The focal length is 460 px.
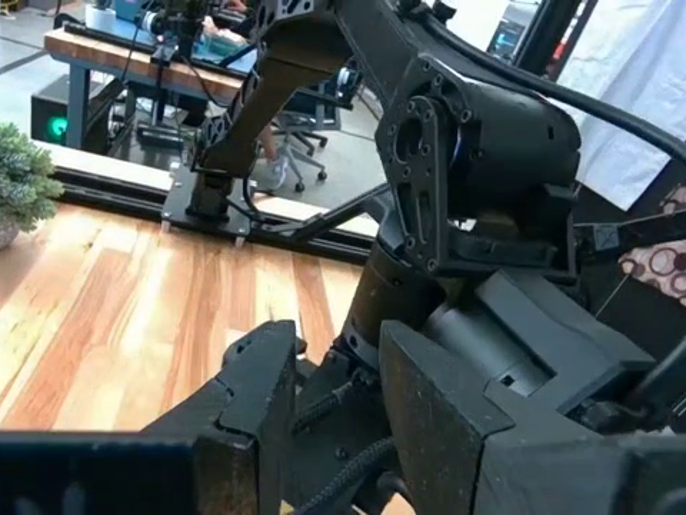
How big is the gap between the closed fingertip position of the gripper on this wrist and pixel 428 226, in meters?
0.088

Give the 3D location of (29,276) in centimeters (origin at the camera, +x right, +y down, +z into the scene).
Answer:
(-33.9, 2.1, 46.9)

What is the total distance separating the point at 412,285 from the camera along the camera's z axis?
0.208 metres

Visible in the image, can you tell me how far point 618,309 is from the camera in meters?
2.517

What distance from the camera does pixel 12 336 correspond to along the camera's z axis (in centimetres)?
39.9

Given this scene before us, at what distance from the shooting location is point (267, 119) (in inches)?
20.35

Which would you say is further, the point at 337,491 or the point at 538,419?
the point at 337,491

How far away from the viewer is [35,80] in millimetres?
3516

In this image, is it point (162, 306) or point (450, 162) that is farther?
point (162, 306)

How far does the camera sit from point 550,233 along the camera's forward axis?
21.2 cm

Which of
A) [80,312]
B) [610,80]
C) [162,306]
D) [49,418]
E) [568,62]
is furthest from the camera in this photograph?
[568,62]

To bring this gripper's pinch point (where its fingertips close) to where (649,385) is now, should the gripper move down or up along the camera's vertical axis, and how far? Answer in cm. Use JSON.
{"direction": "down", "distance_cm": 2.1}

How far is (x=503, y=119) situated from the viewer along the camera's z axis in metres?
0.186

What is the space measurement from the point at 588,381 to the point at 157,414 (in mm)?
351

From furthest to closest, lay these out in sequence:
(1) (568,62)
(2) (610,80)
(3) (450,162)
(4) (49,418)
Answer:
1. (1) (568,62)
2. (2) (610,80)
3. (4) (49,418)
4. (3) (450,162)

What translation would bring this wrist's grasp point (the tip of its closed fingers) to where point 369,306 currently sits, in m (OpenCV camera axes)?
(0.012, 0.004, 0.115)

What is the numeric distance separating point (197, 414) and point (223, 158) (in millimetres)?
575

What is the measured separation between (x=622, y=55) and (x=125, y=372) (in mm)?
2990

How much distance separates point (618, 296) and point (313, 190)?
184.4 centimetres

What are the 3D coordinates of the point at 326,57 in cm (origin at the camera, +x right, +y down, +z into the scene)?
(-1.5, -16.9, 39.4)

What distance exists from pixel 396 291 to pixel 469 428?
149 mm

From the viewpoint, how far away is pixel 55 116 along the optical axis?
6.498ft

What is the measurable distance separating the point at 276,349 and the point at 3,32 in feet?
19.533

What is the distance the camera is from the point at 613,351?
0.491 ft

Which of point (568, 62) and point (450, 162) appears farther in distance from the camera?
point (568, 62)

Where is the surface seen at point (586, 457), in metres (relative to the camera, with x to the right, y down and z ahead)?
(0.022, 0.018, 0.044)

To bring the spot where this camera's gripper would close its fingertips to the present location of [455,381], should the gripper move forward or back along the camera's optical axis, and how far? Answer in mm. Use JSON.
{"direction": "back", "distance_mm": 34}
